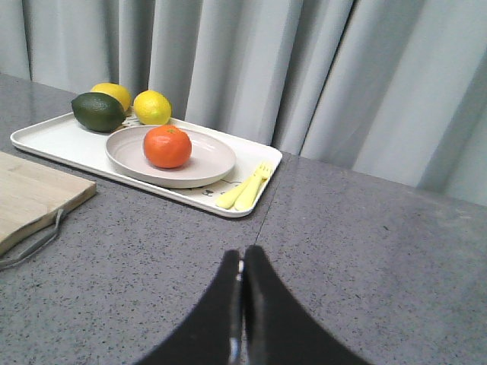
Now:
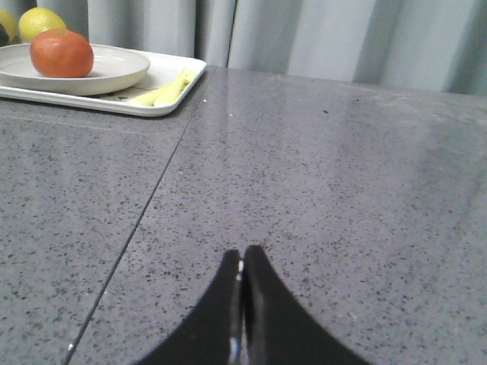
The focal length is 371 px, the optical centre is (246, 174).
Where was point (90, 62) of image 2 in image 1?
[188, 156]
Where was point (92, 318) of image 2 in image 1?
out of view
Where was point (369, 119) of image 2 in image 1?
[427, 243]
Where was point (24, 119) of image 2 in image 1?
[134, 208]
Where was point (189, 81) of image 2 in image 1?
[265, 178]
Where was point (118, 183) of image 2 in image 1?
hidden
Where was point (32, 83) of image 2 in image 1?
[143, 176]
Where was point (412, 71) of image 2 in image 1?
[479, 189]
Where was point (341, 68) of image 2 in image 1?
[407, 174]
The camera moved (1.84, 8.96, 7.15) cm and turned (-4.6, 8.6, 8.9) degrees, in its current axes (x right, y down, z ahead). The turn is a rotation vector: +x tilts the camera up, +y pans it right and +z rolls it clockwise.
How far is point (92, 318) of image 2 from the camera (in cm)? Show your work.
In image 1: out of view, so can't triangulate
Estimated depth ≈ 17.5 cm
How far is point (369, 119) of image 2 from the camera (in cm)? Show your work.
In image 1: (427, 243)
Lens distortion: small
Without the rotation = (427, 243) rotated by (4.6, -8.6, -8.9) degrees = (367, 187)
Parallax in y = 187 - 119 = 68 px
Pixels from centre = 187 - 174 = 13 px
Depth = (focal length · move down - pixels from centre · move ahead) / parallax = (371 · 8.96 - 13 · 7.15) / 68 = (3324.16 - 92.95) / 68 = 3231.21 / 68 = 47.5 cm
